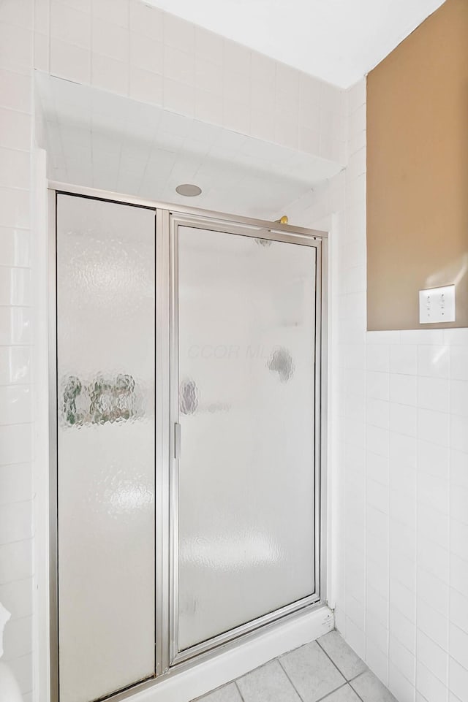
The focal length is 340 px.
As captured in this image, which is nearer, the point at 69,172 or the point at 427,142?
the point at 427,142

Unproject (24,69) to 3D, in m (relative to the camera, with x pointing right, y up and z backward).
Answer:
(-0.61, 0.83, -0.99)

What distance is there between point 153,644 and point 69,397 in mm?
978

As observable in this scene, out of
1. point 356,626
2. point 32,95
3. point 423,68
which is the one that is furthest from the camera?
point 356,626

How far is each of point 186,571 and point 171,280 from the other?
1.14 meters

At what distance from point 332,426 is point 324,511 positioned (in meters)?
0.41

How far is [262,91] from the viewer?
132 centimetres

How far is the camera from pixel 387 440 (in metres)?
1.32

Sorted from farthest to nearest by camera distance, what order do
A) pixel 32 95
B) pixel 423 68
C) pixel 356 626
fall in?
pixel 356 626, pixel 423 68, pixel 32 95

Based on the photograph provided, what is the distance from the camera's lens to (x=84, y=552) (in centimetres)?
115

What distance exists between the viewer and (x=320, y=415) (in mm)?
1618

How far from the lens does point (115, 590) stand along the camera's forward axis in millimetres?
1193

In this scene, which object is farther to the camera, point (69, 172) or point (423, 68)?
point (69, 172)

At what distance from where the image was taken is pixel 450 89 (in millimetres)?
1089

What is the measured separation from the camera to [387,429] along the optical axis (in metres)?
1.32

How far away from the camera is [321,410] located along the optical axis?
1.62 metres

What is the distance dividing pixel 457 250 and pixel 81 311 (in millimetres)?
1236

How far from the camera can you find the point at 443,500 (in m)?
1.10

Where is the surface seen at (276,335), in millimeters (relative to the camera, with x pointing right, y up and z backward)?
(191, 68, -1502)

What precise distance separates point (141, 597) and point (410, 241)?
163 cm

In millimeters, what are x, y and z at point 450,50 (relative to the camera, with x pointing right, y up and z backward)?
(698, 971, -1090)

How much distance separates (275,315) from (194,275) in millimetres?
404

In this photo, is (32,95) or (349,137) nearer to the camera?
(32,95)
